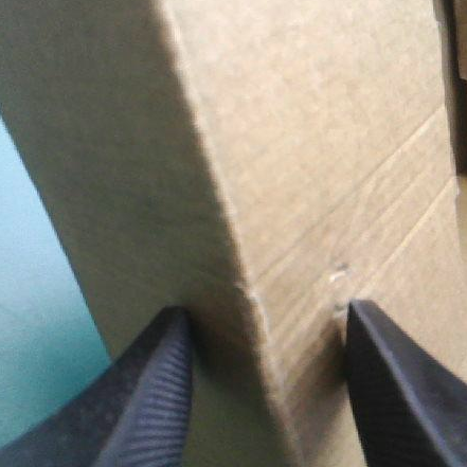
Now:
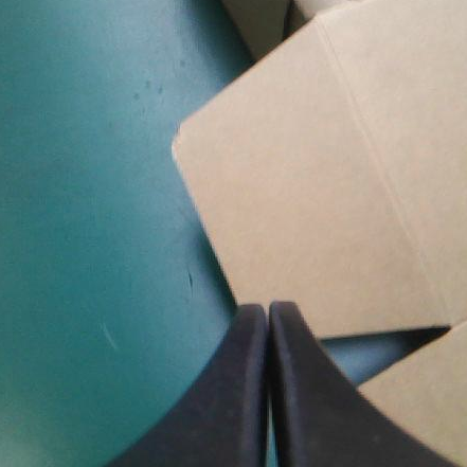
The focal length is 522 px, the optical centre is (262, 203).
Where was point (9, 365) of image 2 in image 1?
out of view
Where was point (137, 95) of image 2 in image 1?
out of view
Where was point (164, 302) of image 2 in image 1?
out of view
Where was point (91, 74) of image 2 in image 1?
out of view
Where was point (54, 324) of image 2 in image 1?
out of view
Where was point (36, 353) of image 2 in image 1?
out of view
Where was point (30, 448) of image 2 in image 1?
out of view
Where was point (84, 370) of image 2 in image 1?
out of view
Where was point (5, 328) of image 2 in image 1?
out of view
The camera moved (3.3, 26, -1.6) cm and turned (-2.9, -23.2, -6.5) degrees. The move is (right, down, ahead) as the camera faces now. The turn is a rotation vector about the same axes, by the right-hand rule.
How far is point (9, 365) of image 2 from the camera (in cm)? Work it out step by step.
Match in image 1: out of view, so can't triangulate
Depth by eye ≈ 29.2 cm
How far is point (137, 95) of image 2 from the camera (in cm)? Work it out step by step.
Match in image 1: out of view, so can't triangulate
Depth by eye ≈ 36.8 cm
